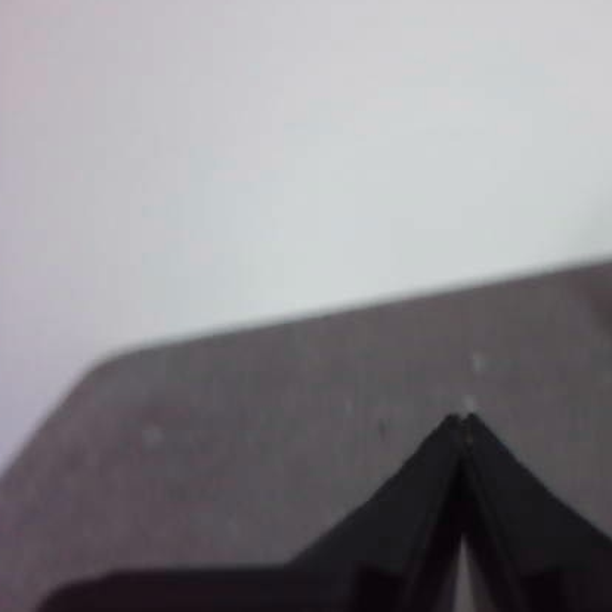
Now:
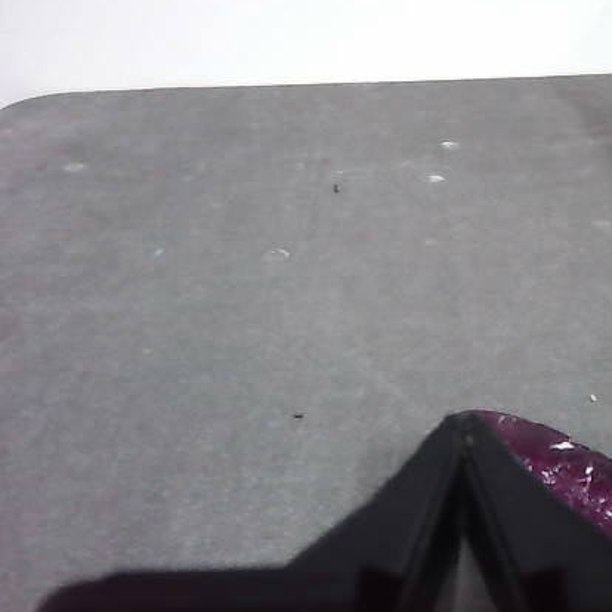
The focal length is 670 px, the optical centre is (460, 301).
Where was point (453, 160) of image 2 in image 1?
[484, 382]
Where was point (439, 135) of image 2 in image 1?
[469, 353]
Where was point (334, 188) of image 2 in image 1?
[381, 431]
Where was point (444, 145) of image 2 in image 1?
[474, 365]
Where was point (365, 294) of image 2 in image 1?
hidden
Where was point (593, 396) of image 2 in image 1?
out of view
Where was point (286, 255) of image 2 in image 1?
hidden
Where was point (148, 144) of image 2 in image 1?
[214, 400]
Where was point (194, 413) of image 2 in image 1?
out of view
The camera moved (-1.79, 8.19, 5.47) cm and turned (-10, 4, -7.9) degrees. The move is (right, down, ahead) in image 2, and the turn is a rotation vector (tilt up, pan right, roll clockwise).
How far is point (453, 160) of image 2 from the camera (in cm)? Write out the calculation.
Match in image 1: (484, 382)
Lens distortion: small
Without the rotation = (484, 382) rotated by (10, -4, 7.9) degrees = (434, 264)
Parallax in y = 264 − 160 = 104 px
Pixels from centre = 264 − 301 = -37 px
Depth = (focal length × move down − pixels from centre × move ahead) ÷ parallax = (670 × 8.19 − (-37) × 5.47) ÷ 104 = (5487.3 − (-202.39)) ÷ 104 = 5689.69 ÷ 104 = 54.7 cm
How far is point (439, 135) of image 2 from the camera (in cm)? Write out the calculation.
Match in image 1: (469, 353)
Lens distortion: small
Without the rotation = (469, 353) rotated by (10, -4, 7.9) degrees = (423, 234)
Parallax in y = 234 − 135 = 99 px
Pixels from centre = 234 − 301 = -67 px
Depth = (focal length × move down − pixels from centre × move ahead) ÷ parallax = (670 × 8.19 − (-67) × 5.47) ÷ 99 = (5487.3 − (-366.49)) ÷ 99 = 5853.79 ÷ 99 = 59.1 cm
